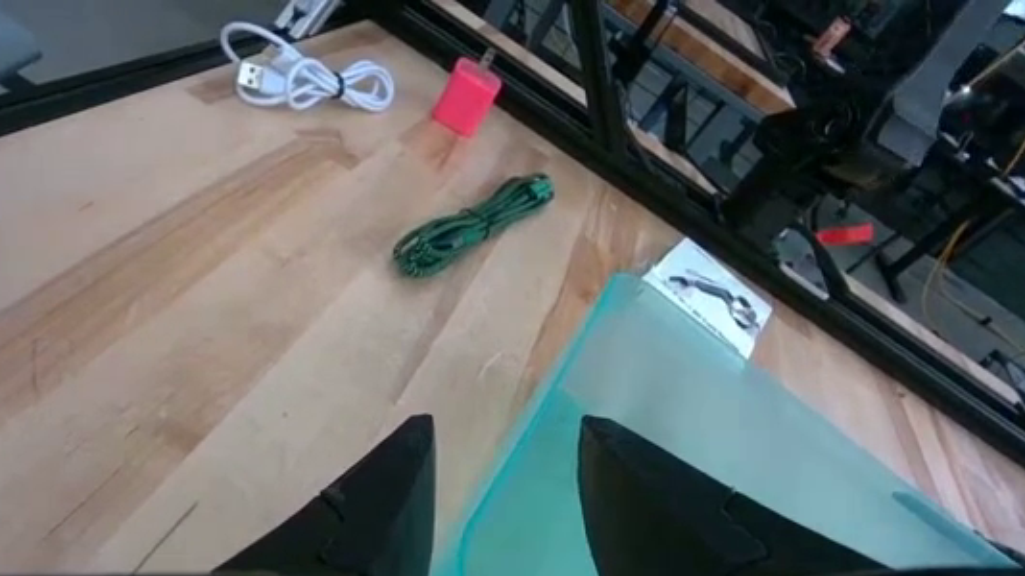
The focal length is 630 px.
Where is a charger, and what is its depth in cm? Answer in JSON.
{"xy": [285, 77], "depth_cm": 34.6}
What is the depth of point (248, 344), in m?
0.236
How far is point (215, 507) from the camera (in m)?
0.190
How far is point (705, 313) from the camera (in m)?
0.428
